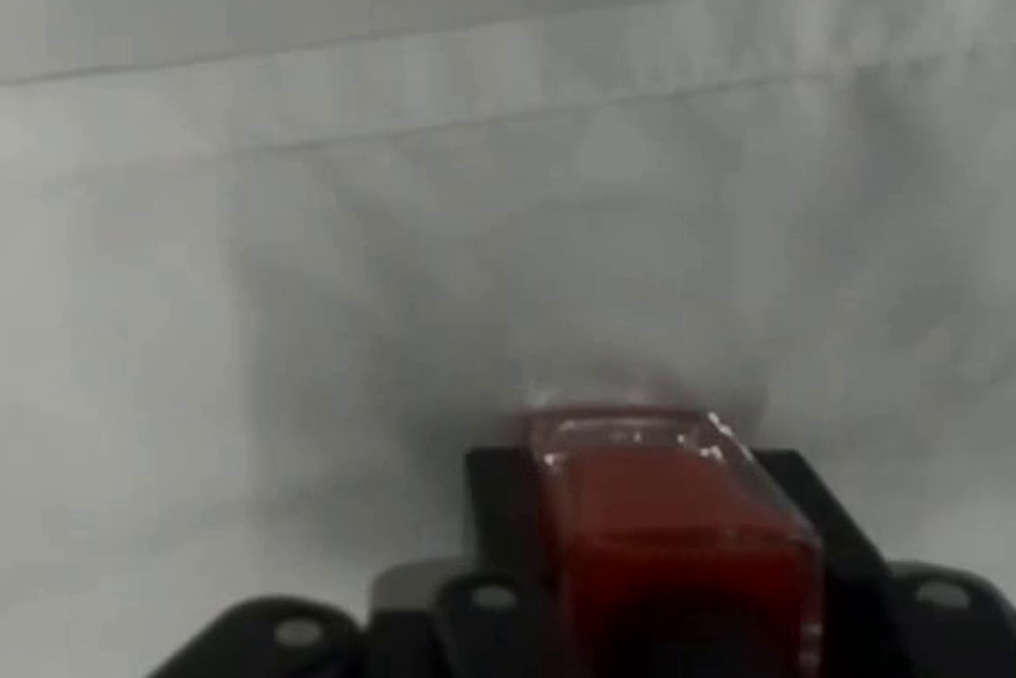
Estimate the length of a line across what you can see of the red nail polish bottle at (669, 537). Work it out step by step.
True size ≈ 2.8 cm
Edges: (542, 526), (821, 551)
Size in the image = √((821 − 542)² + (551 − 526)²) = 280 px
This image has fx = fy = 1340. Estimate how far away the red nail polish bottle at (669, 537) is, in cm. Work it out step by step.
Depth = focal length × true size / size in the image = 1340 × 2.8 / 280 = 13.4 cm
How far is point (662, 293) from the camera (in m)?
0.173
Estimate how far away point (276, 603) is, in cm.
12.2
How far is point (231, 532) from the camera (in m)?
0.180
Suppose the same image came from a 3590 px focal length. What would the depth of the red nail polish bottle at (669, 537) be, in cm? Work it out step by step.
Depth = focal length × true size / size in the image = 3590 × 2.8 / 280 = 35.9 cm
